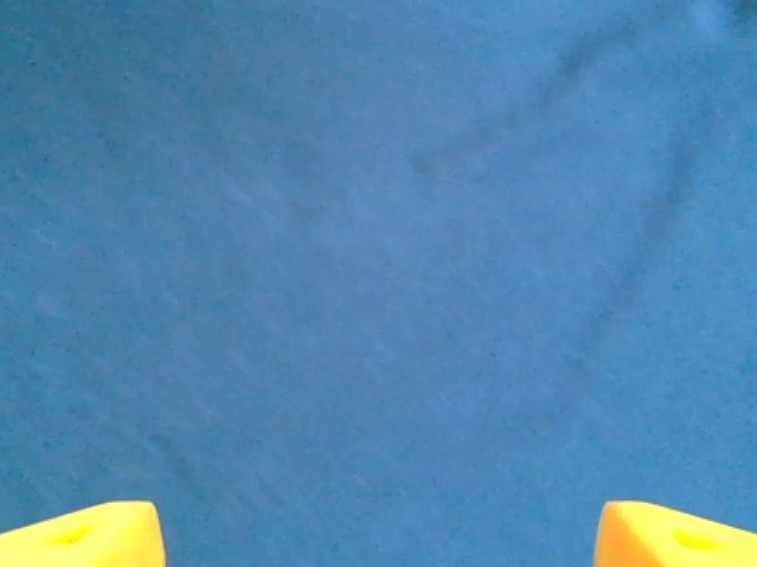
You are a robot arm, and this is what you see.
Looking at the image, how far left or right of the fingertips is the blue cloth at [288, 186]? Left 0.029 m
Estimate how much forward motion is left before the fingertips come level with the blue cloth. 0.153 m
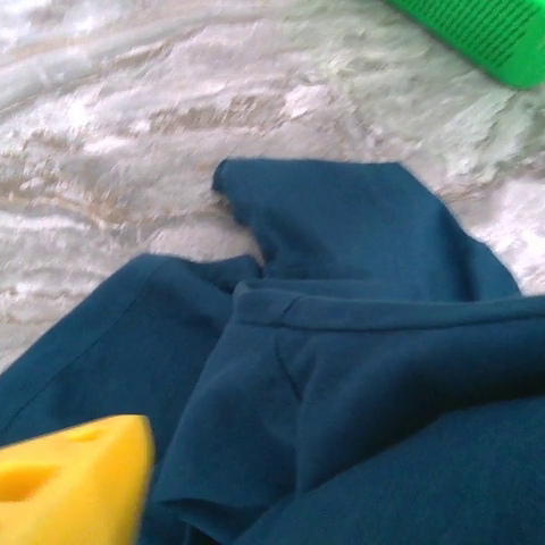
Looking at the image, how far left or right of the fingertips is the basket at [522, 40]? Right 0.207 m
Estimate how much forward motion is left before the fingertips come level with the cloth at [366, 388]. 0.012 m
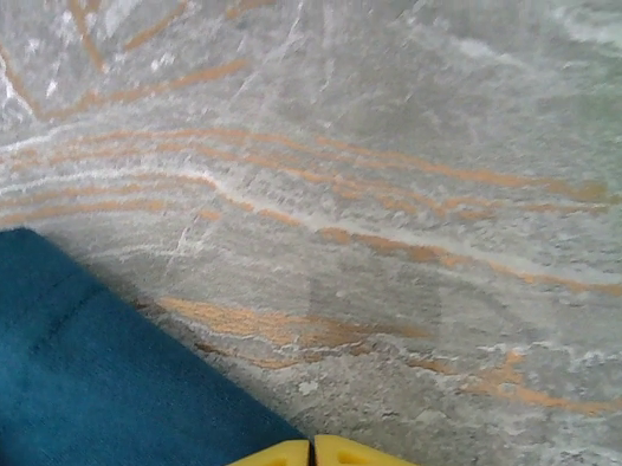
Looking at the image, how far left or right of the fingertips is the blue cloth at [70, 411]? Left 0.051 m
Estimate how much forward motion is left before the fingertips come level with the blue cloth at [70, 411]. 0.008 m
